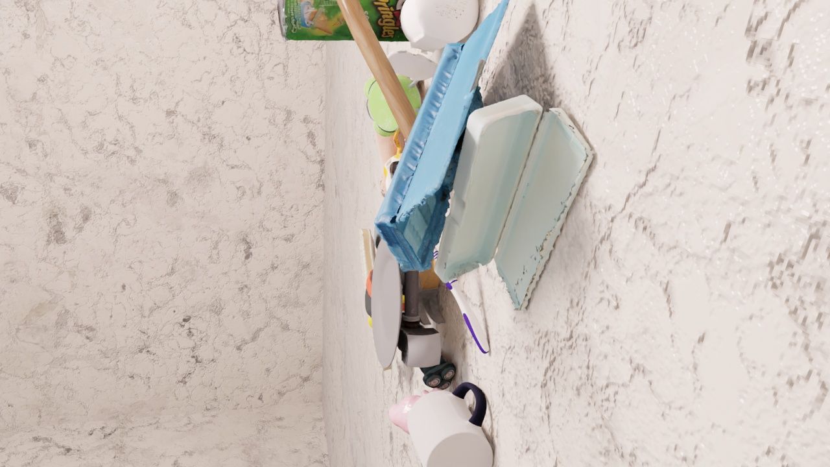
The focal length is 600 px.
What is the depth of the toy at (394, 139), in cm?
100.1
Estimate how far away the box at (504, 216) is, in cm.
52.4
